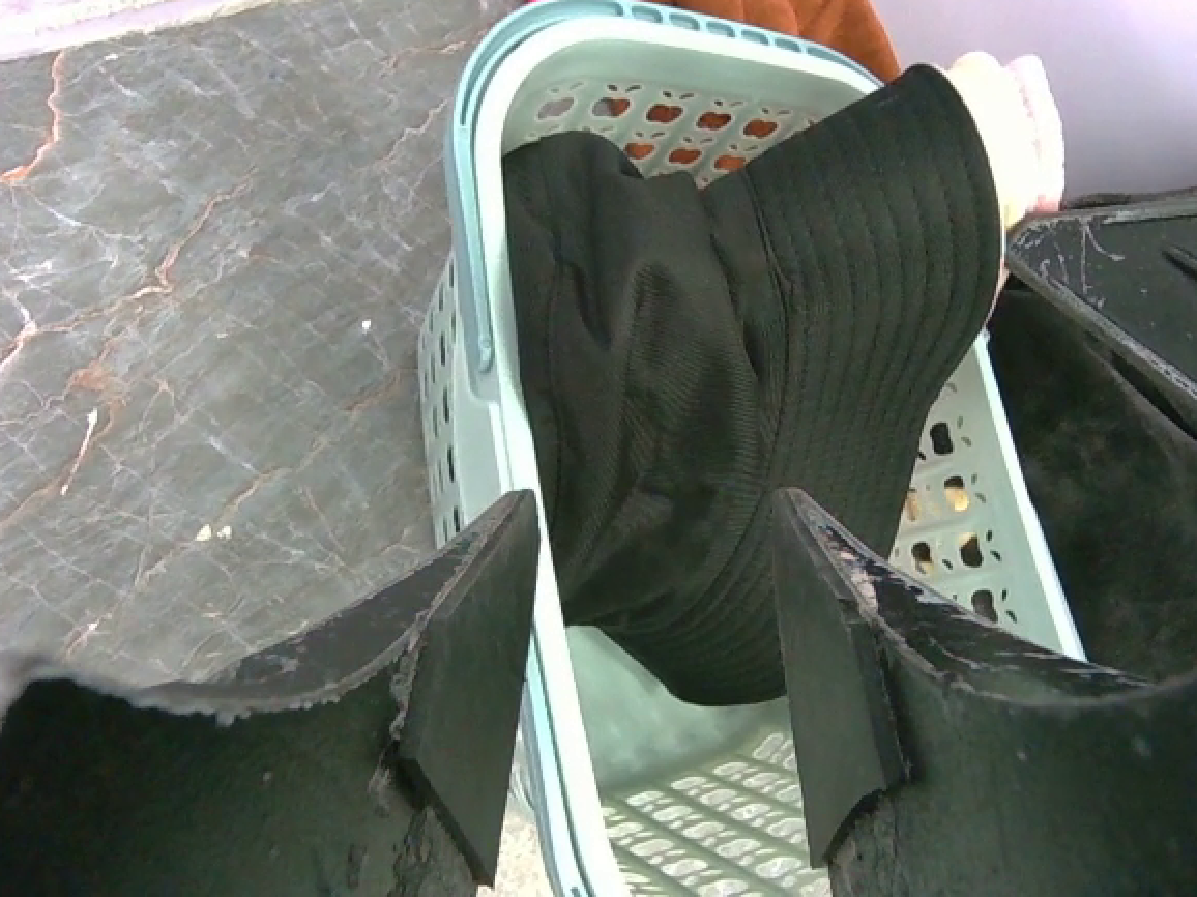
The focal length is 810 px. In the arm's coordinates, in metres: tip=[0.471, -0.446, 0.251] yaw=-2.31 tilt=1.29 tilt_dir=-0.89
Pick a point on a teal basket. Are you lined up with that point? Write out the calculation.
Teal basket: at (477, 152)
Where the gripper would land if it went straight down: (403, 621)
Offset right in the image ~ -0.026 m, ignoring height (the point only appears right of the landing spot because of the viewpoint)
Offset up in the image ~ 0.106 m
Image right, in the arm's axes = (cos(yaw), sin(yaw)) = (cos(-2.31), sin(-2.31)) = (-0.674, -0.739)
Image up, in the arm's axes = (-sin(yaw), cos(yaw)) = (0.739, -0.674)
Move = offset right * image right + offset up * image up = -0.026 * (-0.674, -0.739) + 0.106 * (0.739, -0.674) = (0.096, -0.052) m
Goal = tip + move = (0.471, -0.446) + (0.096, -0.052) = (0.567, -0.498) m
Length of the move = sqrt(0.096**2 + (-0.052)**2) = 0.109 m
Lined up (within 0.02 m)? 0.109 >= 0.02, so no
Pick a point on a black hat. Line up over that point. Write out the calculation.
Black hat: at (674, 359)
Where the gripper would land if it went straight down: (403, 621)
Offset right in the image ~ 0.026 m
Offset up in the image ~ 0.050 m
Image right, in the arm's axes = (cos(yaw), sin(yaw)) = (cos(-2.31), sin(-2.31)) = (-0.674, -0.739)
Image up, in the arm's axes = (-sin(yaw), cos(yaw)) = (0.739, -0.674)
Move = offset right * image right + offset up * image up = 0.026 * (-0.674, -0.739) + 0.050 * (0.739, -0.674) = (0.019, -0.053) m
Goal = tip + move = (0.471, -0.446) + (0.019, -0.053) = (0.490, -0.499) m
Length of the move = sqrt(0.019**2 + (-0.053)**2) = 0.056 m
Lined up already (within 0.02 m)? 0.056 >= 0.02, so no
